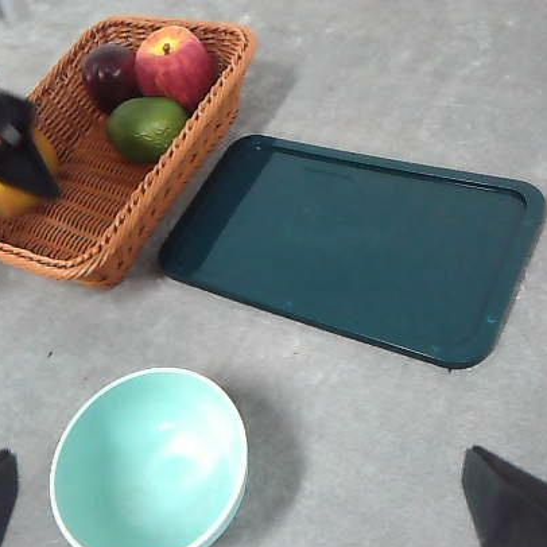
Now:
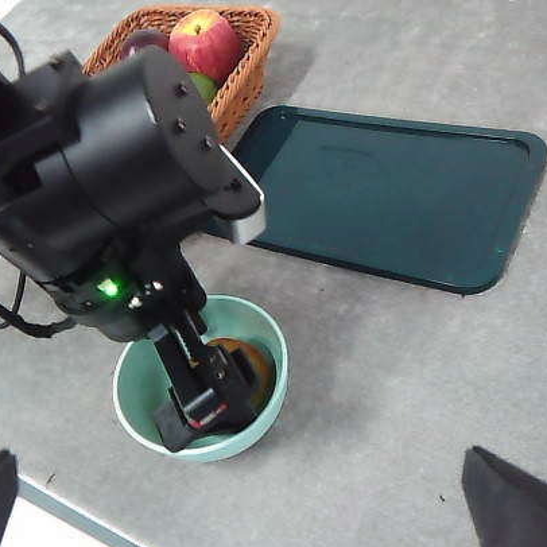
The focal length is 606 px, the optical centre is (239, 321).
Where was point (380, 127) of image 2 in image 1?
[364, 165]
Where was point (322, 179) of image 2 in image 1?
[299, 223]
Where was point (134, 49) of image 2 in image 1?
[97, 67]
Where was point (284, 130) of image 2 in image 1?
[259, 162]
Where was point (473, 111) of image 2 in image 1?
[465, 151]
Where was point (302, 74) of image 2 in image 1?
[281, 99]
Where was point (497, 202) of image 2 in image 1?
[489, 262]
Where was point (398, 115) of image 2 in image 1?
[383, 152]
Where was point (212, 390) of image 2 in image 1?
moved
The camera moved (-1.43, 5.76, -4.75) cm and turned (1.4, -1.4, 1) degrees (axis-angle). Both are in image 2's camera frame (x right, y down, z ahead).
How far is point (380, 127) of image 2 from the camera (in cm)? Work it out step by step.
Same point in image 1: (364, 165)
Lens distortion: small
Corrected for the turn = (364, 165) rotated by (-1.4, 1.4, -1) degrees = (376, 178)
Parallax in y = 178 − 127 = 51 px
Pixels from centre = 178 − 321 = -143 px
Depth = (focal length × move down − pixels from centre × move ahead) / parallax = (606 × 5.76 − (-143) × (-4.75)) / 51 = (3490.56 − 679.25) / 51 = 2811.31 / 51 = 55.1 cm
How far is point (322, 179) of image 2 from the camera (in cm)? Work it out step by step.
Same point in image 1: (299, 223)
Lens distortion: small
Corrected for the turn = (299, 223) rotated by (-1.4, 1.4, -1) degrees = (312, 237)
Parallax in y = 237 − 179 = 58 px
Pixels from centre = 237 − 321 = -84 px
Depth = (focal length × move down − pixels from centre × move ahead) / parallax = (606 × 5.76 − (-84) × (-4.75)) / 58 = (3490.56 − 399) / 58 = 3091.56 / 58 = 53.3 cm
